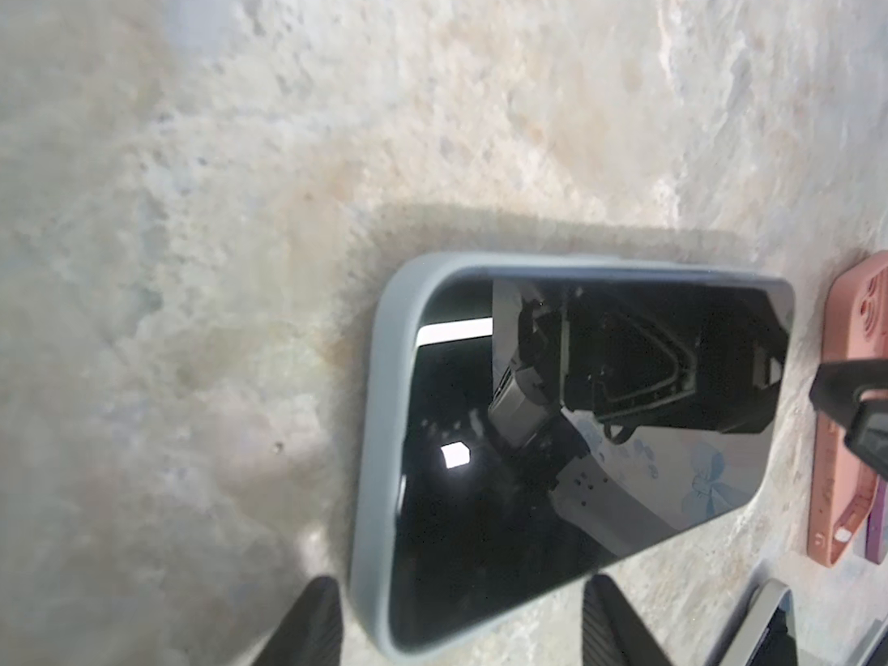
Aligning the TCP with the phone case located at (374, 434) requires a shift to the left.
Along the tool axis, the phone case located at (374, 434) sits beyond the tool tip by 1.4 cm.
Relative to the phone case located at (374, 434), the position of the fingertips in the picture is lower.
